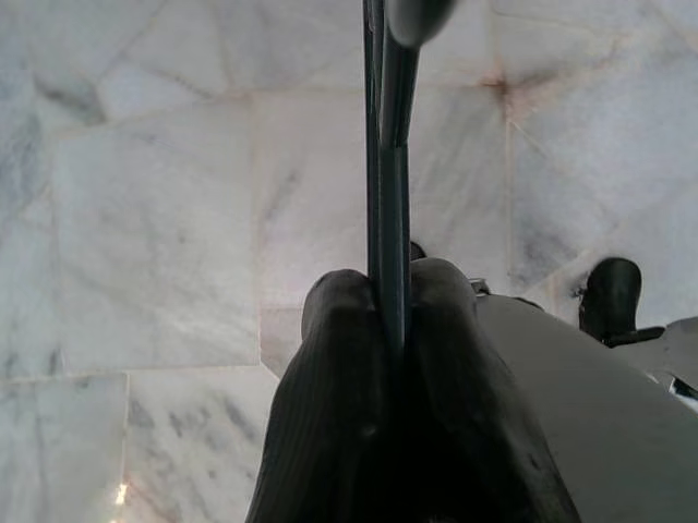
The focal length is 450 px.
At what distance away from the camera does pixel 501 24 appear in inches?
23.94

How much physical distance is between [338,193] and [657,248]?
0.46 metres

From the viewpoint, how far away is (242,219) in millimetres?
653

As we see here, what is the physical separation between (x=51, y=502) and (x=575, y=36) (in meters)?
1.06

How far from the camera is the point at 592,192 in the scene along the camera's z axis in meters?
0.62

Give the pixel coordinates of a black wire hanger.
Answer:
(385, 165)

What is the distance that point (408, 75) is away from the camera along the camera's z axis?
65mm

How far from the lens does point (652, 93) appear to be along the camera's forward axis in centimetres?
60.7

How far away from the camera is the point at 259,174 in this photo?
0.65m

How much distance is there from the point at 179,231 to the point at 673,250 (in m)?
0.71

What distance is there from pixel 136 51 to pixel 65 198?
0.24 metres

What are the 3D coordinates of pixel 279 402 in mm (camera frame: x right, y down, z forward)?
(-10, 21, 64)

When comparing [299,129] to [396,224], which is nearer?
[396,224]

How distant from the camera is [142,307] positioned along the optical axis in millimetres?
676

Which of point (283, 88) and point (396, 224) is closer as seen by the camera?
point (396, 224)

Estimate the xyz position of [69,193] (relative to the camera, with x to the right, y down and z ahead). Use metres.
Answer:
(-0.428, -0.099, 0.671)

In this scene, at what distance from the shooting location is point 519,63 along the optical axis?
611mm
